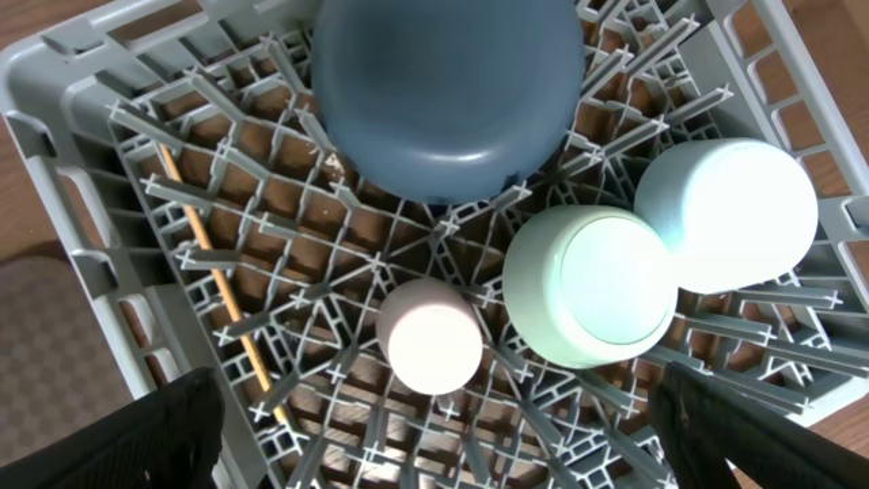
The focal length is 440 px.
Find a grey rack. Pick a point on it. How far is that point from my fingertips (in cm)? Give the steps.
Where the fingertips would meet: pixel (429, 404), depth ≈ 9.5 cm
Grey rack: pixel (118, 87), depth ≈ 33.5 cm
Ahead = object depth − fingertip depth = 33.5 − 9.5 = 24.0 cm
Right of the fingertips ≈ -23.9 cm
Down from the fingertips ≈ -15.4 cm
Distance = √(ahead² + right² + down²) = √(24.0² + (-23.9)² + (-15.4)²) = 37.2 cm
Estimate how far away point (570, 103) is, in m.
0.30
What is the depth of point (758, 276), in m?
0.30
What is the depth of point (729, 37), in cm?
33.4
